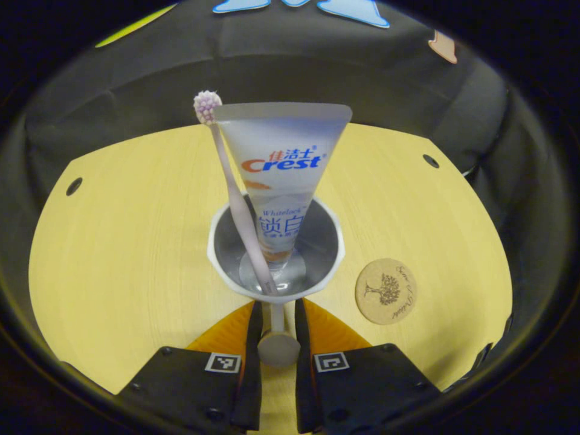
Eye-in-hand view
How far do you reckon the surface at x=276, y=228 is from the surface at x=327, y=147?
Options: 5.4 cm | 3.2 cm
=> 5.4 cm
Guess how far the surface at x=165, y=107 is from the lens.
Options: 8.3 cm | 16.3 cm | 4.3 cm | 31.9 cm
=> 31.9 cm
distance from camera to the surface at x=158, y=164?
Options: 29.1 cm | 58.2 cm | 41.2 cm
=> 29.1 cm
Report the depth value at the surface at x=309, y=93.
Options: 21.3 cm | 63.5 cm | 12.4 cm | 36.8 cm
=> 36.8 cm
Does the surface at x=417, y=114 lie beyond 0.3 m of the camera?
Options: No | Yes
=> Yes
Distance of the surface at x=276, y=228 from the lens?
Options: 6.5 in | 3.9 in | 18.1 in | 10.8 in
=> 3.9 in
